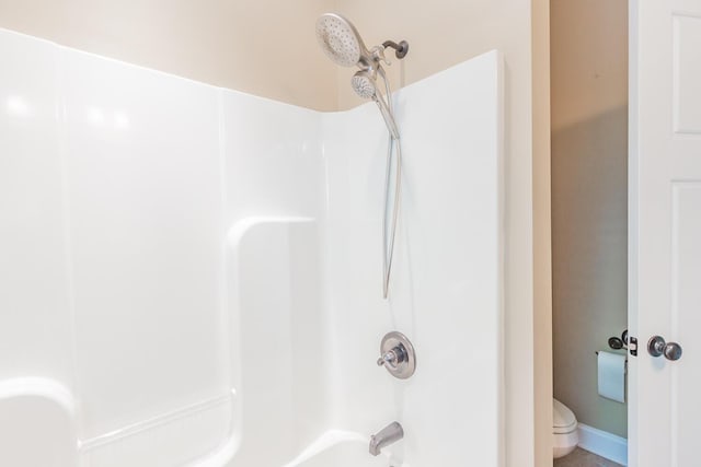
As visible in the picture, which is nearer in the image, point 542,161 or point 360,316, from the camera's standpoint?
point 542,161

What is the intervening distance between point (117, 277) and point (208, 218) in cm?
33

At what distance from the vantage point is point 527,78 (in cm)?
96

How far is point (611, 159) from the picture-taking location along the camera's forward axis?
195cm

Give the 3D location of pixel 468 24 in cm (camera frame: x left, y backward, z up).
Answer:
(-42, -112, 75)

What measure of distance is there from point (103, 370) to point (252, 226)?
625 mm

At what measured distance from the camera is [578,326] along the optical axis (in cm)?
209

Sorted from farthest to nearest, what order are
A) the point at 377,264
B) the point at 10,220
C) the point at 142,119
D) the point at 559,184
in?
the point at 559,184 > the point at 377,264 > the point at 142,119 > the point at 10,220

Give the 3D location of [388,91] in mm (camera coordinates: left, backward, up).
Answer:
(-138, -1143, 519)

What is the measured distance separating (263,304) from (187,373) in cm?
34

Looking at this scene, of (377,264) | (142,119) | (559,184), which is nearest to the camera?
(142,119)

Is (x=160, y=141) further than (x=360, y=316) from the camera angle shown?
No

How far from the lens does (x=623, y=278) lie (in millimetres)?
1896

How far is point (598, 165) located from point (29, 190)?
2713mm

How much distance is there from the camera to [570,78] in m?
2.06

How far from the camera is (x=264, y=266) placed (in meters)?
1.24

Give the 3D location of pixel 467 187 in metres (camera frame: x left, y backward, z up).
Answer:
(-0.38, -1.02, 0.15)

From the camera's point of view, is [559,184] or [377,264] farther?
[559,184]

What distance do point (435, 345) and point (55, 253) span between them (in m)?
1.20

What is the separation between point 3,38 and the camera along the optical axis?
799 mm

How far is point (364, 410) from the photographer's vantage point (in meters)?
1.39

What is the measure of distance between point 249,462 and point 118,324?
0.69 meters

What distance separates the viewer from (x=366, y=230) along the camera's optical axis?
137cm
